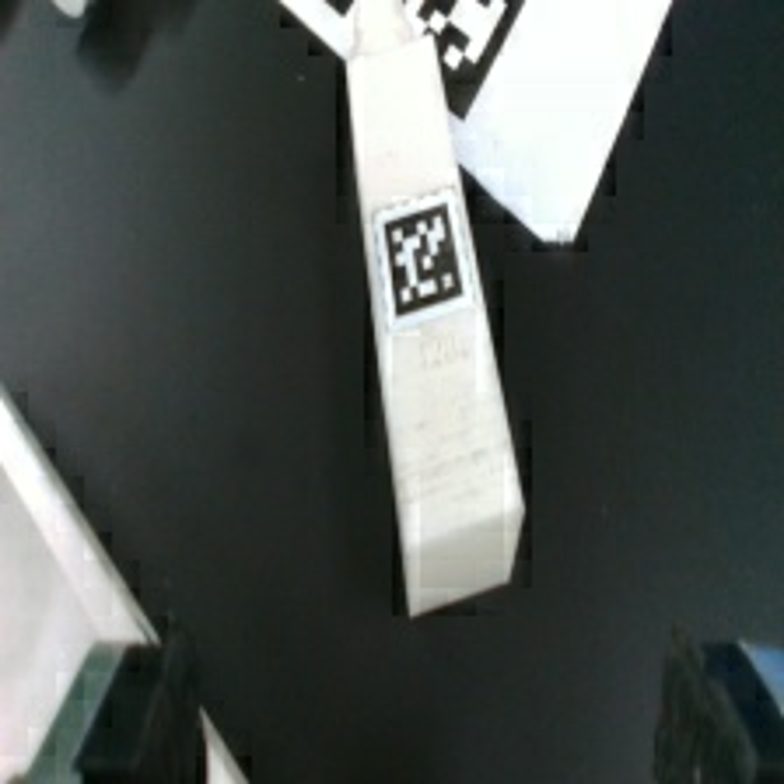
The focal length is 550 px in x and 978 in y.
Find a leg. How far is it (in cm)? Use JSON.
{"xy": [439, 334], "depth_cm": 15.4}
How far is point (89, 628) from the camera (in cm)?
16.4
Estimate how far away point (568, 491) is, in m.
0.170
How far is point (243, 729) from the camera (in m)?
0.154
